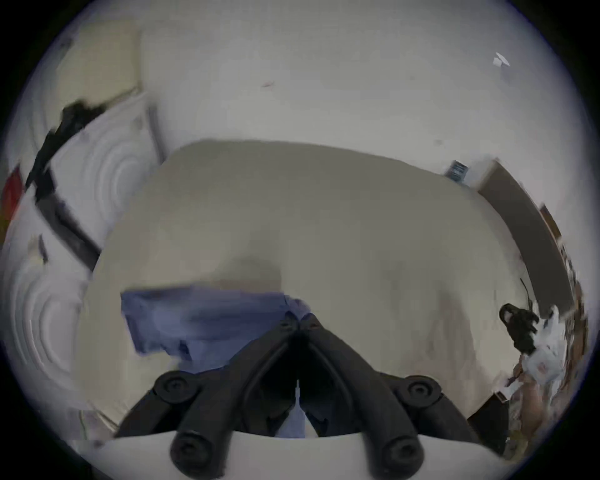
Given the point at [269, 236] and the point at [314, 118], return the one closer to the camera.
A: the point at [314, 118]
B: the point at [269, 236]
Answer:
B
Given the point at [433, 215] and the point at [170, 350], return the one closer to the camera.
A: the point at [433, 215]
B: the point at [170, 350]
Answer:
B
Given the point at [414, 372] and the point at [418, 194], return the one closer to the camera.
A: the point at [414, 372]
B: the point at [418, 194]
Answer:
A
